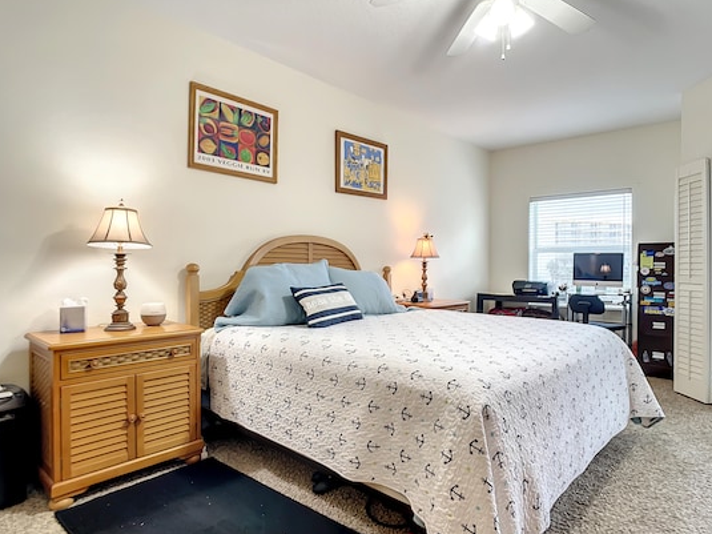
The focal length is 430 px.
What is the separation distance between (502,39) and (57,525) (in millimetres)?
3423

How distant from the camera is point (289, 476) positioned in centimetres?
217

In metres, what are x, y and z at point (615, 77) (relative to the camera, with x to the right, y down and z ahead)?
(2.06, -1.50, 3.36)

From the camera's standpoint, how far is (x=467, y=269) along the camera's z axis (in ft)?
17.5

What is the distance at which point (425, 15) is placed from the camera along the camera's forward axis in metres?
2.56

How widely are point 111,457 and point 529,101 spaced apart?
4098mm

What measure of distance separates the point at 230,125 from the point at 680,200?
3.65 metres

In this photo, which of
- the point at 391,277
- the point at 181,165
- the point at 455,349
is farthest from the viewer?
the point at 391,277

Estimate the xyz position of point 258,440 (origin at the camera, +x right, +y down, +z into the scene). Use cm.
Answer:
(-54, 96, 238)

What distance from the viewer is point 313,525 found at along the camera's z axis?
5.71ft

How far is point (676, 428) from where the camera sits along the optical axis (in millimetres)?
2728

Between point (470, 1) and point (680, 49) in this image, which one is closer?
point (470, 1)

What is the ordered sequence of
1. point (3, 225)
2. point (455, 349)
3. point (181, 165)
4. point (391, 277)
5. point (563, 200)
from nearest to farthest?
point (455, 349), point (3, 225), point (181, 165), point (391, 277), point (563, 200)

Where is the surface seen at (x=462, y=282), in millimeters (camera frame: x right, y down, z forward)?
(1323, 202, 5246)

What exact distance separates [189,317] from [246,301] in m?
0.39

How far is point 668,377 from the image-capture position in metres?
3.94

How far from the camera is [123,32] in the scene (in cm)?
259

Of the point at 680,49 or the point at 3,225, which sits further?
the point at 680,49

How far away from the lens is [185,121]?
2846 millimetres

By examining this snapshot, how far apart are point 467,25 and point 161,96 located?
1854 millimetres

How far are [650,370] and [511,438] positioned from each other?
3.64 meters

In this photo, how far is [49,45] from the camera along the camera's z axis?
2353mm

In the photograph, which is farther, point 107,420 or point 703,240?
point 703,240
